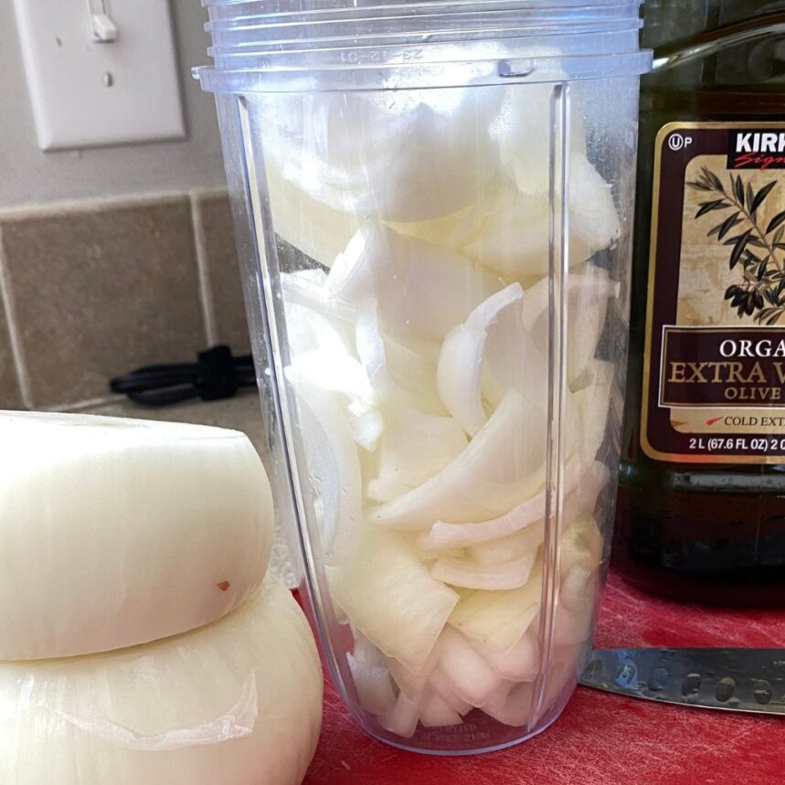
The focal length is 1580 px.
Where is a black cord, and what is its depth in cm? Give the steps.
Location: (189, 378)
Edges: (112, 389), (252, 368)
Size in pixels = √((252 − 112)² + (389 − 368)²) = 142 px
True size ≈ 6.7 cm
Depth = focal length × true size / size in pixels = 1580 × 6.7 / 142 = 74.5 cm
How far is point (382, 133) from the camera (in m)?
0.434
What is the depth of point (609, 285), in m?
0.474
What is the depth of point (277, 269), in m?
0.463
